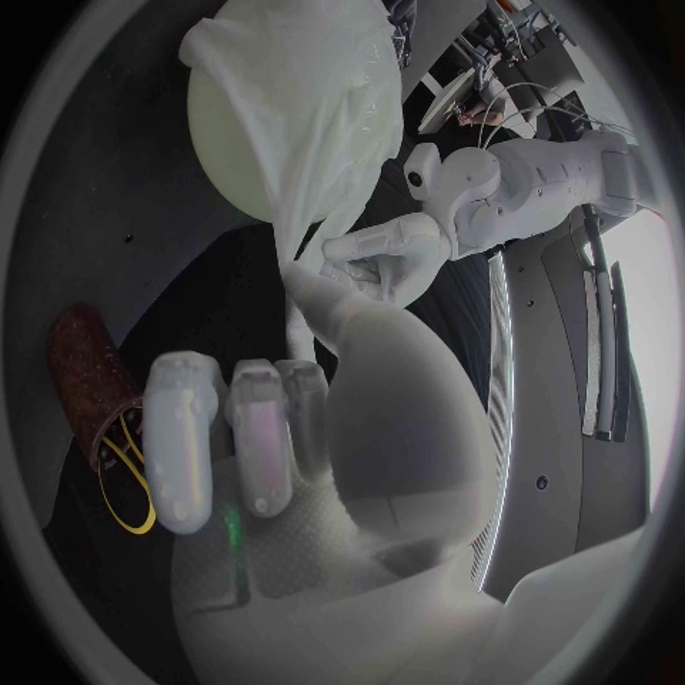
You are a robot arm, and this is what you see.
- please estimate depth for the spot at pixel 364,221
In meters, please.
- 0.929 meters.
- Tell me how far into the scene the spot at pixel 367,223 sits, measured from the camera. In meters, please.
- 0.946 meters.
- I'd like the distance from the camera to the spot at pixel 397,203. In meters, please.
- 1.194 meters.
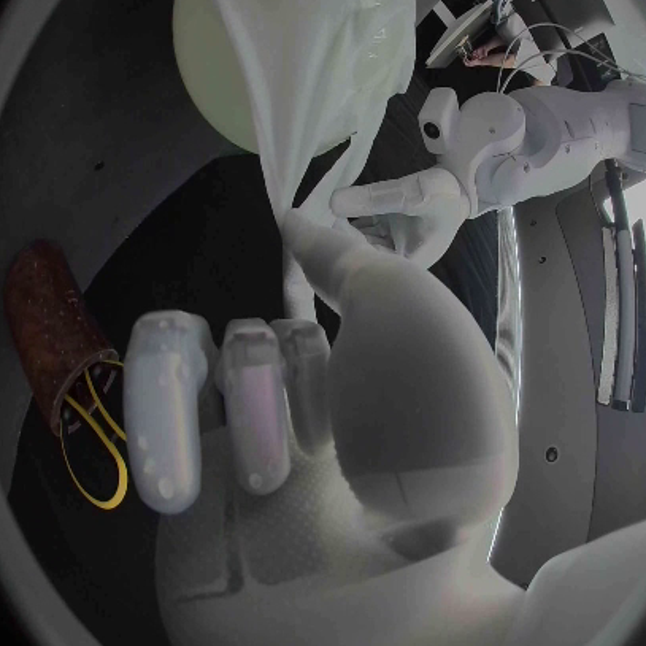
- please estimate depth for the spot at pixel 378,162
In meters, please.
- 0.945 meters.
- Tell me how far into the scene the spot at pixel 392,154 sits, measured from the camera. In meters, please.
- 1.027 meters.
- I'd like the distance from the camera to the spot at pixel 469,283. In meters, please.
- 1.183 meters.
